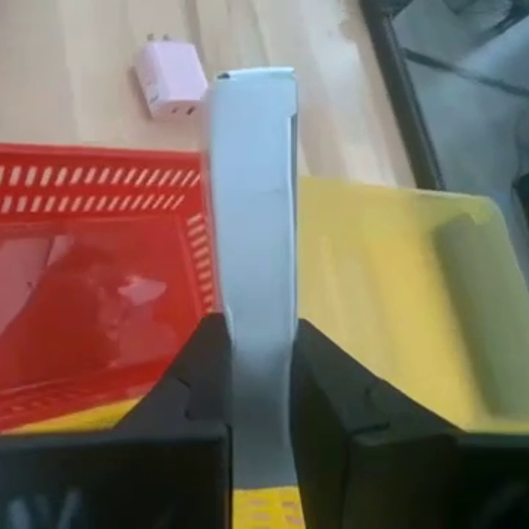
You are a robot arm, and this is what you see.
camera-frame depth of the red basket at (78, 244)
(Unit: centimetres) approximately 26.3 cm
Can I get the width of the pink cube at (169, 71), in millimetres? approximately 42 mm
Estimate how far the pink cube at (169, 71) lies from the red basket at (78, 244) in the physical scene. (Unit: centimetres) approximately 12.6 cm
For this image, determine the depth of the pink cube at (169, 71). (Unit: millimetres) approximately 302 mm
